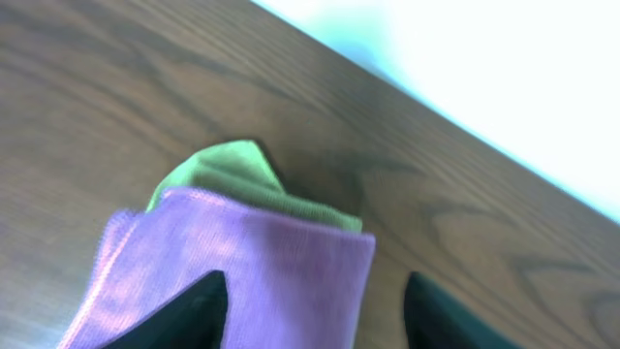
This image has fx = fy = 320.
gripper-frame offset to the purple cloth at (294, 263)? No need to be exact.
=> 11 millimetres left, 62 millimetres down, 80 millimetres forward.
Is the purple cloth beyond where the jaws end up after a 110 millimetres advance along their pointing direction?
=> Nope.
